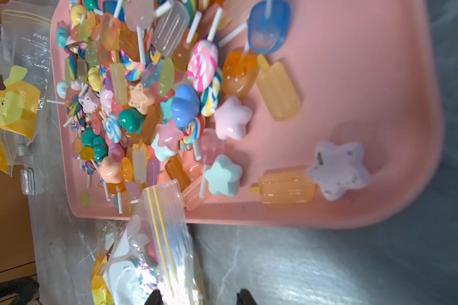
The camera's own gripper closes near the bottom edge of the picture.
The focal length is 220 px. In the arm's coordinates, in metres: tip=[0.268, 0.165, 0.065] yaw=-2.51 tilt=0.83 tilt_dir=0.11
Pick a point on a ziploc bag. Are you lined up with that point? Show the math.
Ziploc bag: pixel (150, 261)
Going straight down, the gripper lands at: (264, 258)
Offset right in the picture: about -0.066 m
Offset up in the picture: about -0.011 m
Picture right, in the arm's axes = (cos(yaw), sin(yaw)) = (cos(-2.51), sin(-2.51)) = (-0.807, -0.590)
Picture up, in the arm's axes = (-sin(yaw), cos(yaw)) = (0.590, -0.807)
Move = offset right * picture right + offset up * picture up = -0.066 * (-0.807, -0.590) + (-0.011) * (0.590, -0.807) = (0.047, 0.048) m
New position = tip + move = (0.268, 0.165) + (0.047, 0.048) = (0.315, 0.213) m
Distance to move = sqrt(0.047^2 + 0.048^2) = 0.067 m
Lined up (within 0.02 m)? 0.067 >= 0.02, so no
